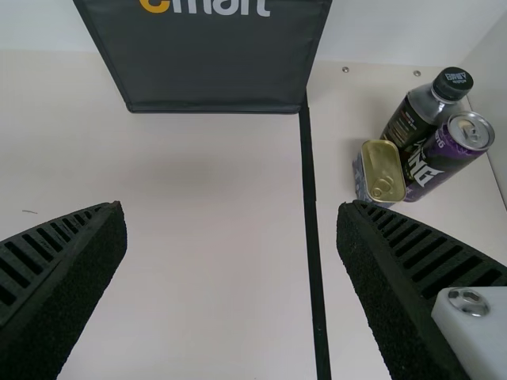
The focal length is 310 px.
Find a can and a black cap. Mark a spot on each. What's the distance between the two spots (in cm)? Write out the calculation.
Can: at (462, 138), depth ≈ 34.9 cm
Black cap: at (453, 83), depth ≈ 36.4 cm
Difference in the image plane ≈ 6.8 cm
Depth difference = 36.4 - 34.9 = 1.5 cm
Total distance = √(difference in the image plane² + depth difference²) = √(6.8² + 1.5²) = 7.0 cm
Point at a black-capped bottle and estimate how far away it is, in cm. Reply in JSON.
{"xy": [428, 104], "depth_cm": 39.2}
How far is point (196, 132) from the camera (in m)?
0.512
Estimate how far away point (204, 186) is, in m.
0.473
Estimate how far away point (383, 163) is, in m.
0.451
